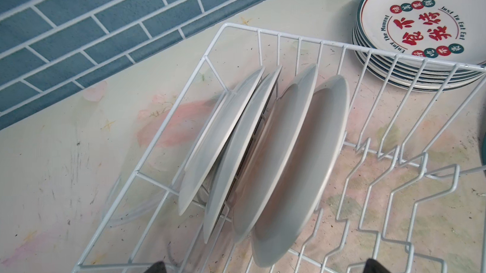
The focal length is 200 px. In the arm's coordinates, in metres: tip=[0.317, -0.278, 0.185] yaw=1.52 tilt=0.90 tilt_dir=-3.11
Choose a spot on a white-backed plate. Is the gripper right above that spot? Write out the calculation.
White-backed plate: at (224, 129)
Spot straight below the gripper: (269, 263)
Gap right in the image ≈ -0.029 m
Gap up in the image ≈ 0.086 m
Image right, in the arm's axes = (cos(yaw), sin(yaw)) = (cos(1.52), sin(1.52)) = (0.051, 0.999)
Image up, in the arm's axes = (-sin(yaw), cos(yaw)) = (-0.999, 0.051)
Move = gap right × image right + gap up × image up = -0.029 × (0.051, 0.999) + 0.086 × (-0.999, 0.051) = (-0.087, -0.025) m
Target = tip + move = (0.317, -0.278) + (-0.087, -0.025) = (0.230, -0.303) m
Length of the move = √((-0.087)² + (-0.025)²) = 0.091 m
Lined up (within 0.02 m)? 0.091 ≥ 0.02, so no
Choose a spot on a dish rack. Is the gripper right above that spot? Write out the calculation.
Dish rack: at (391, 159)
Spot straight below the gripper: (269, 263)
Gap right in the image ≈ 0.164 m
Gap up in the image ≈ 0.113 m
Image right, in the arm's axes = (cos(yaw), sin(yaw)) = (cos(1.52), sin(1.52)) = (0.051, 0.999)
Image up, in the arm's axes = (-sin(yaw), cos(yaw)) = (-0.999, 0.051)
Move = gap right × image right + gap up × image up = 0.164 × (0.051, 0.999) + 0.113 × (-0.999, 0.051) = (-0.105, 0.170) m
Target = tip + move = (0.317, -0.278) + (-0.105, 0.170) = (0.212, -0.108) m
Length of the move = √((-0.105)² + 0.170²) = 0.200 m
Lined up (within 0.02 m)? 0.200 ≥ 0.02, so no
